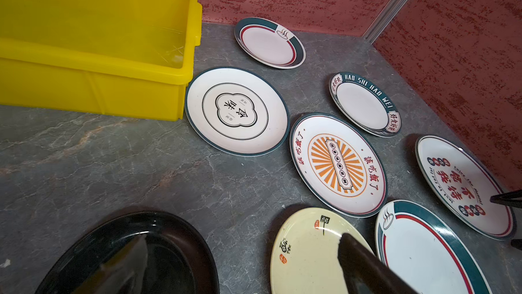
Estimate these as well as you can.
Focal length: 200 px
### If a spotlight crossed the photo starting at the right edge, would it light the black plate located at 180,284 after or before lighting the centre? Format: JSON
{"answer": "after"}

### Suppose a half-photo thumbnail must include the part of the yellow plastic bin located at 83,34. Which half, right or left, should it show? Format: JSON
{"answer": "left"}

